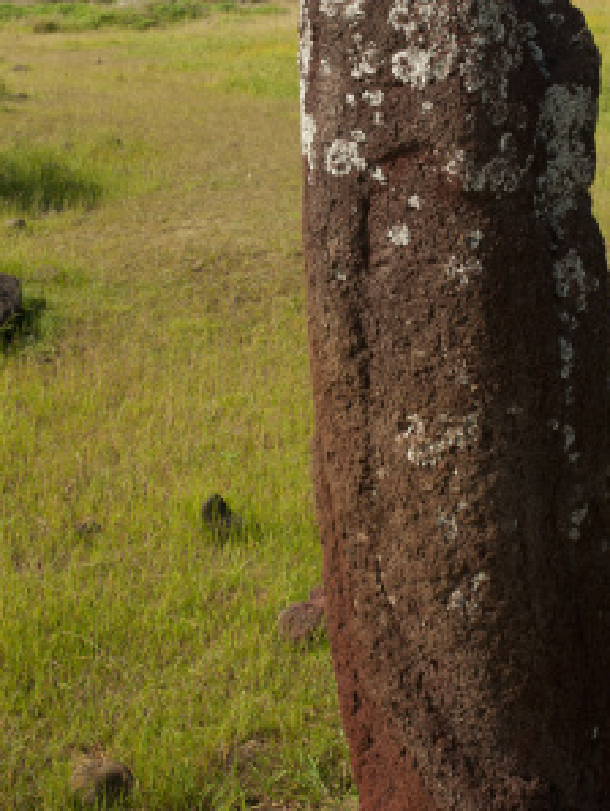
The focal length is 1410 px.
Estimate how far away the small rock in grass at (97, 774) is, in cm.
449.6
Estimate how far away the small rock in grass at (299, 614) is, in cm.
563.5
